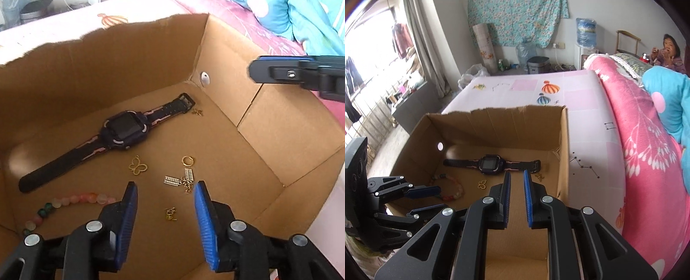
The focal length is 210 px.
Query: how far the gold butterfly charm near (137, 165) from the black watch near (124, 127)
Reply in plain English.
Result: Straight-line distance, the gold butterfly charm near (137, 165) to the black watch near (124, 127): 4.2 centimetres.
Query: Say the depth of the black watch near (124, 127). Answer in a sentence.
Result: The distance from the camera to the black watch near (124, 127) is 21.6 centimetres.
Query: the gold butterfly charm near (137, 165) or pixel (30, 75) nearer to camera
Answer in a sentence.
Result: Looking at the gold butterfly charm near (137, 165) and pixel (30, 75), what sits nearer the lens is pixel (30, 75).
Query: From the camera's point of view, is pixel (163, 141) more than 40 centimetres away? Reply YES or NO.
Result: NO
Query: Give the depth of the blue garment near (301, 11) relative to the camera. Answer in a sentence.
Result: The camera's distance to the blue garment near (301, 11) comes out to 35.4 centimetres.
